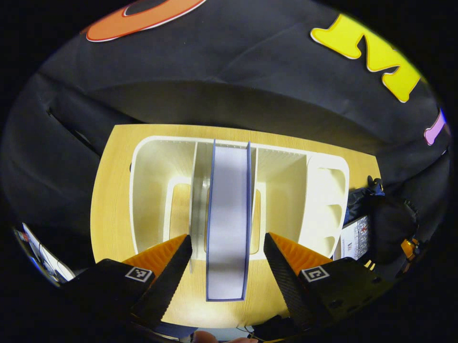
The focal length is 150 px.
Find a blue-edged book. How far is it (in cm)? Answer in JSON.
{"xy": [228, 219], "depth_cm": 10.6}
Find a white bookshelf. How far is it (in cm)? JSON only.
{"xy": [146, 157], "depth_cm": 18.6}
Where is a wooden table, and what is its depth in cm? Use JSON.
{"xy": [111, 190], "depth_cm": 30.0}
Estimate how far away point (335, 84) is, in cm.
19.6
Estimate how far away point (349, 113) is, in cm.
26.6
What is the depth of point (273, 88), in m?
0.25
